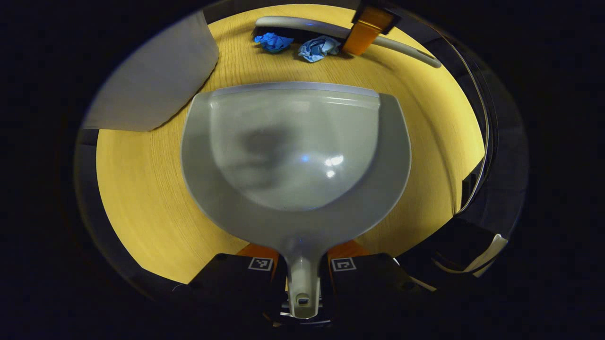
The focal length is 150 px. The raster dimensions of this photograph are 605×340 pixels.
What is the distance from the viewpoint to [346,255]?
0.079 m

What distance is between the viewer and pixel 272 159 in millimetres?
130

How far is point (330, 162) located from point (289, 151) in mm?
39

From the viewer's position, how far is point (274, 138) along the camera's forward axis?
5.05 inches

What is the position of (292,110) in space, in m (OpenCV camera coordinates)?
(-0.009, -0.063, 0.125)

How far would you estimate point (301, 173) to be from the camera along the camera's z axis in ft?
0.435

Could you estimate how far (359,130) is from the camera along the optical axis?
131 mm

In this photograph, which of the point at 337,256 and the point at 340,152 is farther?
the point at 340,152

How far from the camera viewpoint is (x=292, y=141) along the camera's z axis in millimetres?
129

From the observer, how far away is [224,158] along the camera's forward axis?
0.414ft

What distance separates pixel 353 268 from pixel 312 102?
0.147m

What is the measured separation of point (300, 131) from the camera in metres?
0.129

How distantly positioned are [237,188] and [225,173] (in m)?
0.020

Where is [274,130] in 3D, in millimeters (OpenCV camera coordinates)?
(-25, -41, 127)

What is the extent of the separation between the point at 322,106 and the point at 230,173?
11.1cm

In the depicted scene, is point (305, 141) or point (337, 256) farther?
point (305, 141)

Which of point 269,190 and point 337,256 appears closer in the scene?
point 337,256

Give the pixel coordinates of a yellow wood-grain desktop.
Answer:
(142, 189)
